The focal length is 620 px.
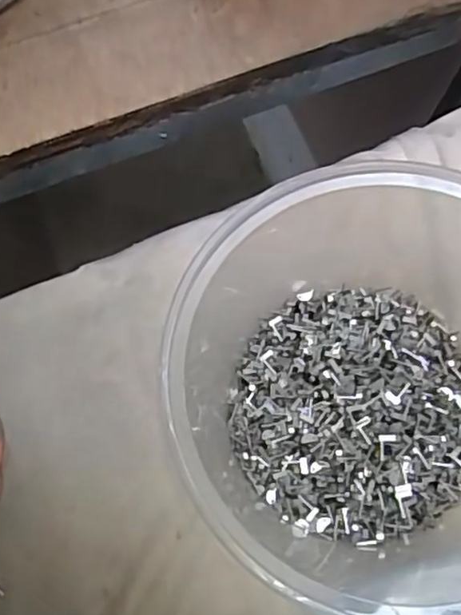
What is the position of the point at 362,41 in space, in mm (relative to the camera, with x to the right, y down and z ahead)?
(58, -118, 285)

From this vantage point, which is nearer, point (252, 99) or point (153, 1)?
point (153, 1)

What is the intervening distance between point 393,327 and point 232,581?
11.7 centimetres

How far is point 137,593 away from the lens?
0.741ft

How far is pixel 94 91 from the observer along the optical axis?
10.52 inches

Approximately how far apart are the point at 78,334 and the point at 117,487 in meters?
0.067

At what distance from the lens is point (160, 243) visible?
0.933 feet

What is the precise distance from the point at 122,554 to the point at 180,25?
22.4cm

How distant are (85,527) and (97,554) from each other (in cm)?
1.1

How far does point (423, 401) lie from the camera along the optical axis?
241 millimetres

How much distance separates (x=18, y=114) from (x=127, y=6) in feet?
0.228

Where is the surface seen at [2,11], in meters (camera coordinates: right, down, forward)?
(-0.100, -0.129, 0.277)

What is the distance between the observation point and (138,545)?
23.1 cm

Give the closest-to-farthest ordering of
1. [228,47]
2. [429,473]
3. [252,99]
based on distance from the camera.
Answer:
[429,473] → [228,47] → [252,99]

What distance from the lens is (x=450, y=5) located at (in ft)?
0.926

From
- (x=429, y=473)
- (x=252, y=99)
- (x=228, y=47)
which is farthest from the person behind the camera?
(x=252, y=99)

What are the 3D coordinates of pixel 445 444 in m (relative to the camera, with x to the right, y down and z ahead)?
(0.083, 0.053, 0.238)

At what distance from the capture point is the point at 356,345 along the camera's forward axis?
0.246 meters

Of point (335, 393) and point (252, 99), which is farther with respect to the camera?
point (252, 99)

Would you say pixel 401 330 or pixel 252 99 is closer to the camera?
pixel 401 330

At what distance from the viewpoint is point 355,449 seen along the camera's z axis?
0.236 metres

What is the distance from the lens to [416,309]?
25.5 cm

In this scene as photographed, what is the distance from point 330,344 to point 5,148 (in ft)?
0.510
